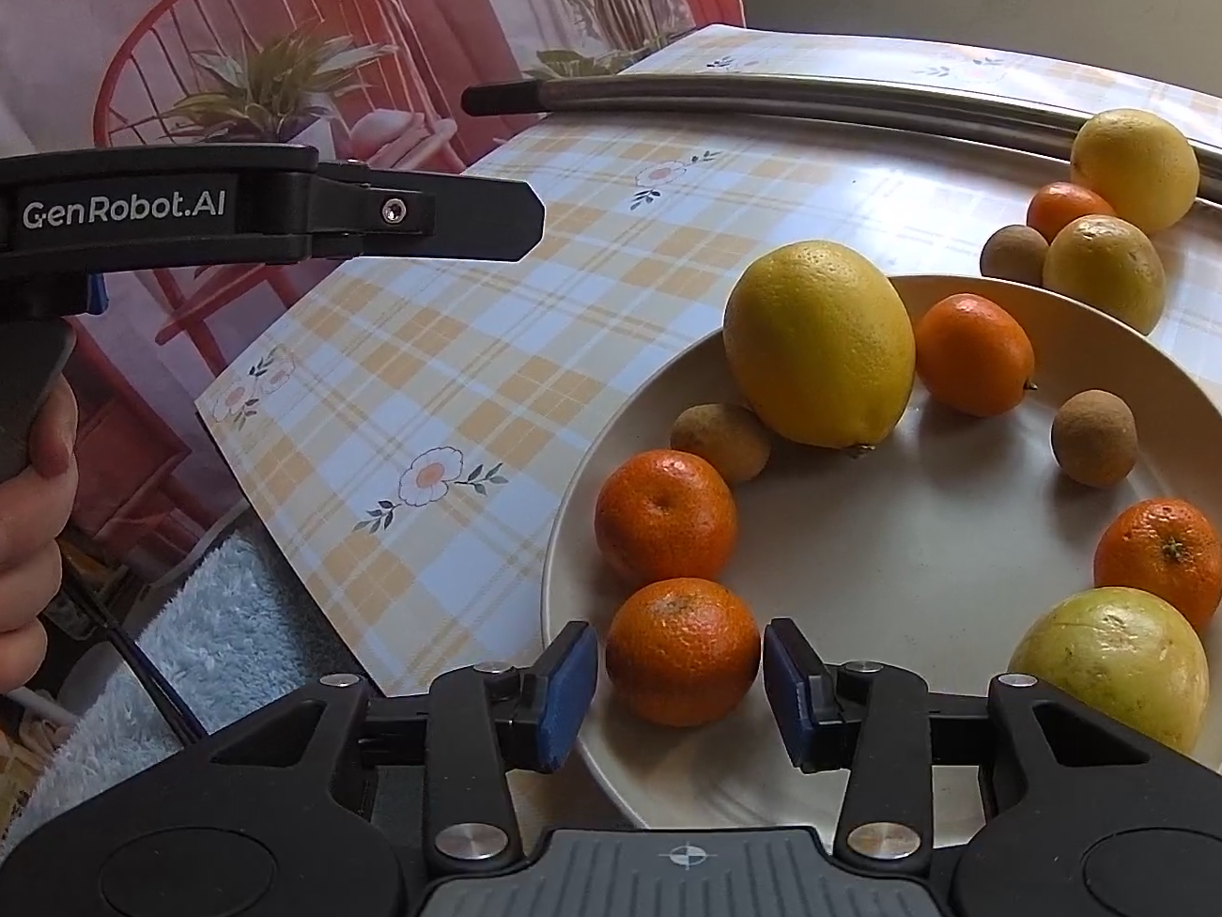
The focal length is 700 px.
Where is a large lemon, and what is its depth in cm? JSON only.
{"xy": [817, 334], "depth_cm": 18.5}
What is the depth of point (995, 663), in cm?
16.0
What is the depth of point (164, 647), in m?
0.262
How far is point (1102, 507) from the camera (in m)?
0.176
